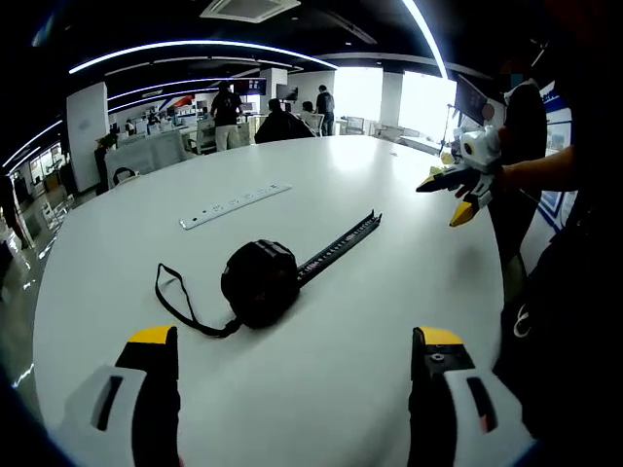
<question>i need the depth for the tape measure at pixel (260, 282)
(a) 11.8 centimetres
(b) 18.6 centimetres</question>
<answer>b</answer>
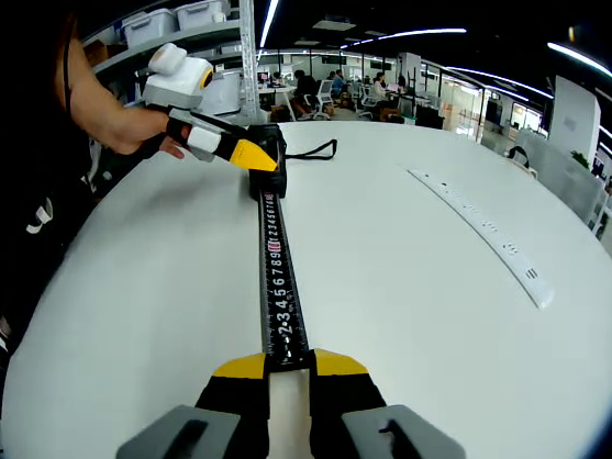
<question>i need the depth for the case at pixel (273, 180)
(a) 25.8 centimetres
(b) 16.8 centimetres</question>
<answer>a</answer>
